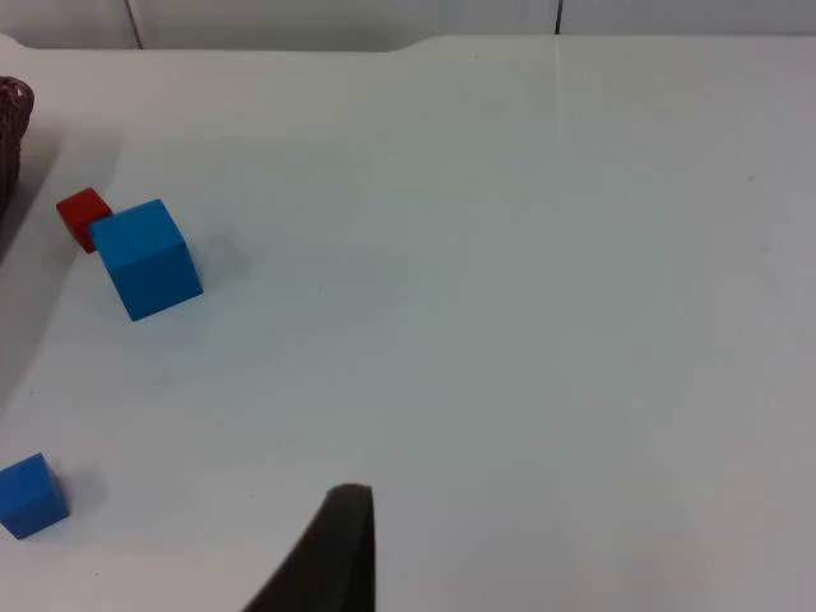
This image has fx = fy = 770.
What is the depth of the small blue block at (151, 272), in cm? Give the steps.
Actual size ≈ 6.8 cm
Edges: (125, 210), (167, 308)
Apparent size = √((167 - 125)² + (308 - 210)²) = 107 px
Depth = focal length · actual size / apparent size = 770 · 6.8 / 107 = 48.9 cm
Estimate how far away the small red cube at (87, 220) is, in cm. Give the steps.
Actual size ≈ 3.0 cm
Edges: (70, 230), (109, 208)
Apparent size = √((109 - 70)² + (230 - 208)²) = 45 px
Depth = focal length · actual size / apparent size = 770 · 3.0 / 45 = 51.3 cm
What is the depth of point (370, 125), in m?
0.648
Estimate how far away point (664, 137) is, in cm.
62.5
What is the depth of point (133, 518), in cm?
42.2
